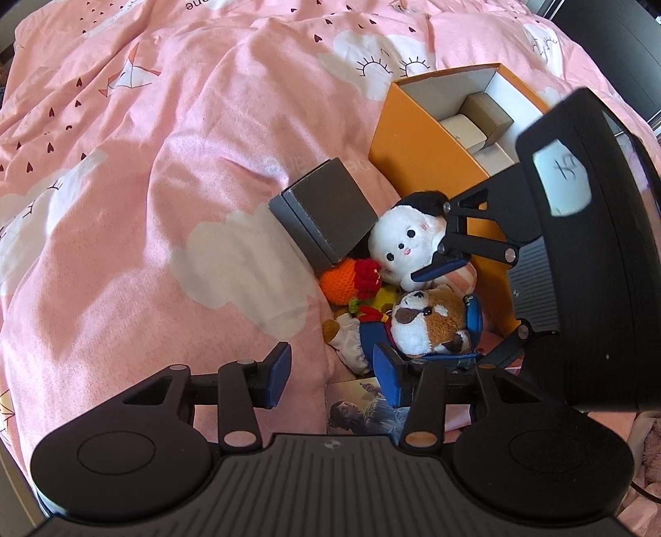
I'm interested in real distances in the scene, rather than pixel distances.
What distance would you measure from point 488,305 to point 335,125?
0.248m

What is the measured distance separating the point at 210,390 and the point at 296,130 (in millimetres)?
261

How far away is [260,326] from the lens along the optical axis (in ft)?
0.652

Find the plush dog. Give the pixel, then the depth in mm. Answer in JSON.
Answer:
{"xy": [430, 322], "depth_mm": 213}

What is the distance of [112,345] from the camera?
13.6cm

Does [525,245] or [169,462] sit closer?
[169,462]

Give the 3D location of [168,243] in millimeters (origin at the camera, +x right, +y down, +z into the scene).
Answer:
(-112, -21, 191)

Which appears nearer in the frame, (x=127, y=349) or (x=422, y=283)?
(x=127, y=349)

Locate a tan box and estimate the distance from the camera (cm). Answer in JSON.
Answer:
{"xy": [488, 116], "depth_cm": 32.8}

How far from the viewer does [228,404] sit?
0.074m

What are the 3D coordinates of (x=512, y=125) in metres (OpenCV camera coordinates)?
(0.257, -0.212, 0.343)

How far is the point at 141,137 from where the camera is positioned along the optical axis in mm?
270

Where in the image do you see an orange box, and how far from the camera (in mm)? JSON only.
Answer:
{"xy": [417, 141], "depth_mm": 258}

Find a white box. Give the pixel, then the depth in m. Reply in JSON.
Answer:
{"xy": [465, 132], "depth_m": 0.348}

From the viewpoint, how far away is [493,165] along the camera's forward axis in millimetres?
368

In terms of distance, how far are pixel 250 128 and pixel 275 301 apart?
0.163 metres

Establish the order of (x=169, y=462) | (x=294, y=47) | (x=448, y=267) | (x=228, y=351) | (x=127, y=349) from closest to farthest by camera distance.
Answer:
(x=169, y=462)
(x=127, y=349)
(x=228, y=351)
(x=448, y=267)
(x=294, y=47)

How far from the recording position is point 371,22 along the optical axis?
40.0cm

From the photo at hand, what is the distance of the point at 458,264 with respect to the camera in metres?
0.184

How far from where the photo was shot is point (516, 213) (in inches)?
5.28

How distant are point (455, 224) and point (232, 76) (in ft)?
0.910
